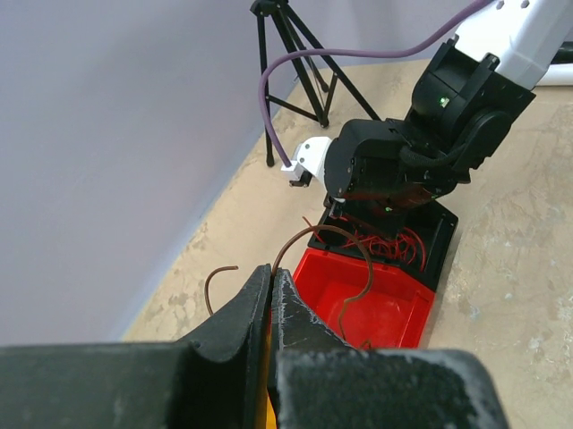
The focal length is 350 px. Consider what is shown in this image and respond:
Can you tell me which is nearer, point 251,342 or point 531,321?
point 251,342

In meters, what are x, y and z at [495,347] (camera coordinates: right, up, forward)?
(0.242, -0.155, 0.411)

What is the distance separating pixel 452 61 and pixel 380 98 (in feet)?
1.689

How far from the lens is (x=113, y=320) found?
685 millimetres

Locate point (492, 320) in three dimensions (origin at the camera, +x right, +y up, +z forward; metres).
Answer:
(0.249, -0.128, 0.429)

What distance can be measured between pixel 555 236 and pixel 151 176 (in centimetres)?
68.9

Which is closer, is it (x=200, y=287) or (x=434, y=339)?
(x=434, y=339)

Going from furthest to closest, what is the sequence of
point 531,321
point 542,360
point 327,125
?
point 327,125 > point 531,321 > point 542,360

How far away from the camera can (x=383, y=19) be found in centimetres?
79.0

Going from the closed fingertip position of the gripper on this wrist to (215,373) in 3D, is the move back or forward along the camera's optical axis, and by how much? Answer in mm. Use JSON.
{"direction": "back", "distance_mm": 105}

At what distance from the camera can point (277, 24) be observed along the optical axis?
604 millimetres

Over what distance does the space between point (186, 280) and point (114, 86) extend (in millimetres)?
385

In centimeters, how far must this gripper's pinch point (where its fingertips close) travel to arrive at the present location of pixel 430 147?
21.1

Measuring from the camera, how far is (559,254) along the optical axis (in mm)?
441

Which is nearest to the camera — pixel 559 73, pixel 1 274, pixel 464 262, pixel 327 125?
pixel 464 262

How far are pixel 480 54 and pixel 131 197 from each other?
2.051 feet

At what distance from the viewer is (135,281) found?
710 millimetres

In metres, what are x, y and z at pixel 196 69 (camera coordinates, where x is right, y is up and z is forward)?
(-0.206, 0.319, 0.745)

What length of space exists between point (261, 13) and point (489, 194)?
468 mm

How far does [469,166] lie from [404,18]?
618 millimetres

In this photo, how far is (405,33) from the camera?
2.591ft

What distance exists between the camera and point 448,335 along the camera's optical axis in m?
0.440

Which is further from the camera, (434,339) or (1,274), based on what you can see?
(1,274)

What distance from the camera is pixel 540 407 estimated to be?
14.31 inches

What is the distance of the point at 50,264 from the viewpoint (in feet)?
1.932

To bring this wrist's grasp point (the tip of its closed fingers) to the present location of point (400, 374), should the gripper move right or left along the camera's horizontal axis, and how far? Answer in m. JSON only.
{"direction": "right", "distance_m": 0.018}

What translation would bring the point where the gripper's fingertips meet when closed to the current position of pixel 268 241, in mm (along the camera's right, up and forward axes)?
(-37, -22, 514)
